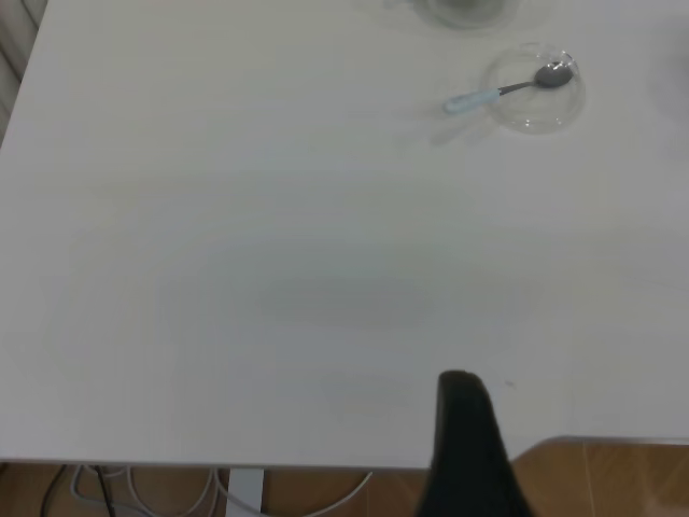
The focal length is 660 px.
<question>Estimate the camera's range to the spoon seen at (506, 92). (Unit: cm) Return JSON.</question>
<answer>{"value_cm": 58.5}</answer>
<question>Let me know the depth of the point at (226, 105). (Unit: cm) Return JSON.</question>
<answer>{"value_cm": 58.0}</answer>
